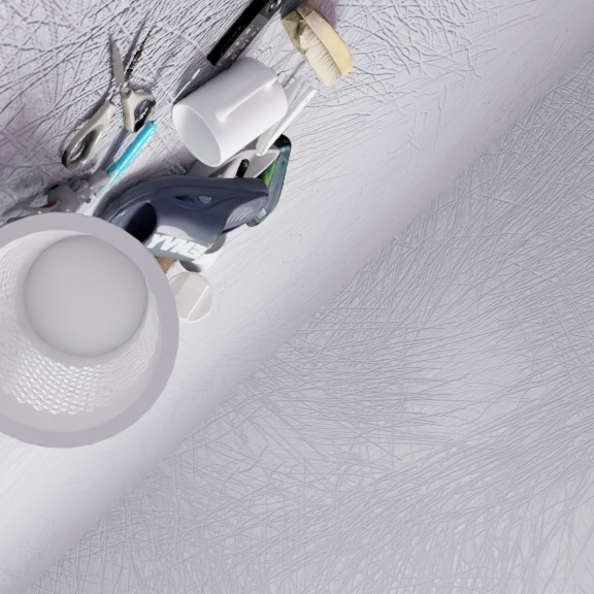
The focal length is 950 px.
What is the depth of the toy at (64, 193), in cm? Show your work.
Opposite edges: (5, 215), (107, 185)
True size parallel to the image plane ≈ 9.9 cm
Size in pixels = √((107 − 5)² + (215 − 185)²) = 106 px
Distance = focal length × true size ÷ size in pixels = 950 × 9.9 ÷ 106 = 88.7 cm
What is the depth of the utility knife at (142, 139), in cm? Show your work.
Opposite edges: (190, 79), (100, 197)
True size parallel to the image plane ≈ 14.0 cm
Size in pixels = √((190 − 100)² + (197 − 79)²) = 148 px
Distance = focal length × true size ÷ size in pixels = 950 × 14.0 ÷ 148 = 89.9 cm
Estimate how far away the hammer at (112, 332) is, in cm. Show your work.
Opposite edges: (99, 238), (99, 428)
True size parallel to the image plane ≈ 25.9 cm
Size in pixels = 428 − 238 = 190 px
Distance = focal length × true size ÷ size in pixels = 950 × 25.9 ÷ 190 = 129.5 cm
